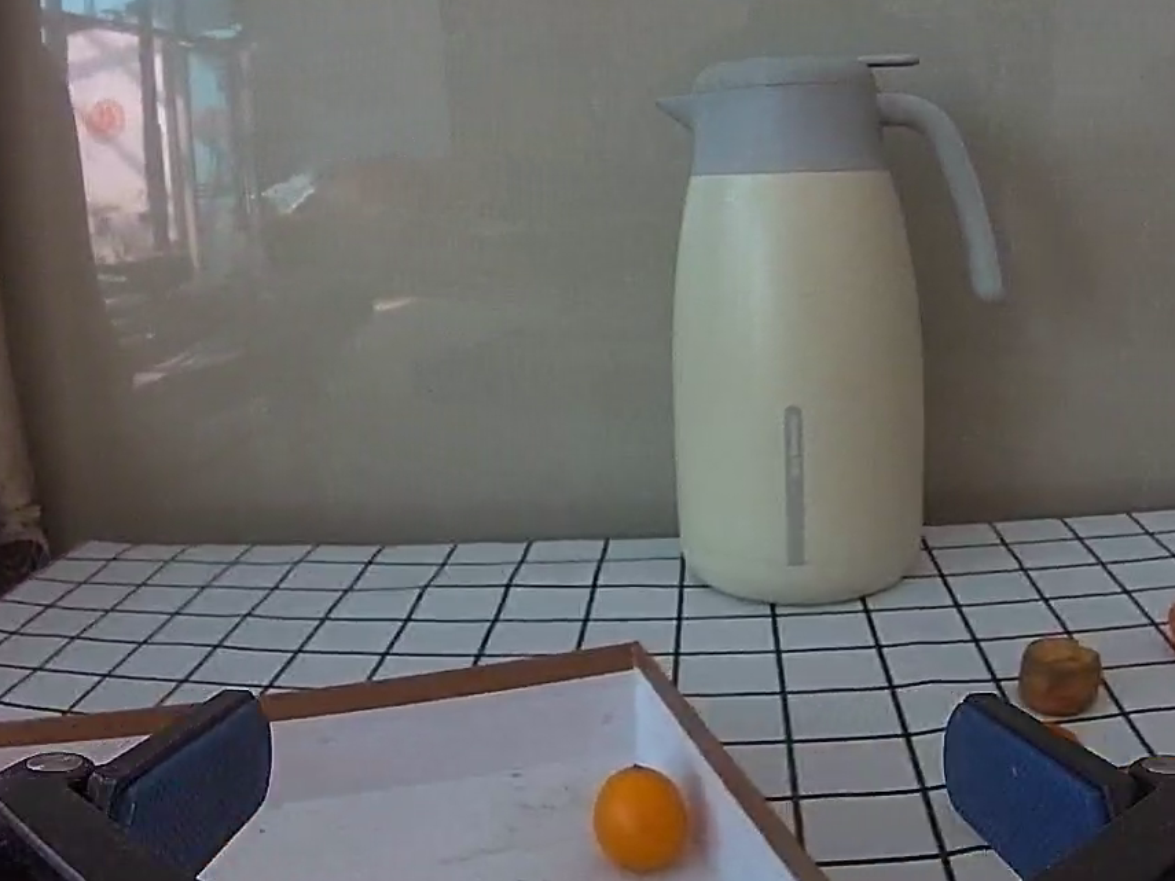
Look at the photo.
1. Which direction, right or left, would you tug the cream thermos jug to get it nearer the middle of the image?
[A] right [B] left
B
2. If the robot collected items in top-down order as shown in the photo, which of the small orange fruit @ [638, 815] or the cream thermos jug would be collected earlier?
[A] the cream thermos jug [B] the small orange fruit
A
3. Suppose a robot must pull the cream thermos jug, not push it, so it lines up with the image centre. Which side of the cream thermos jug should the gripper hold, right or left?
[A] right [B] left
B
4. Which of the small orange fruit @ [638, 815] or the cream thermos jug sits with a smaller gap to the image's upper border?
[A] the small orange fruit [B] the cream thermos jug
B
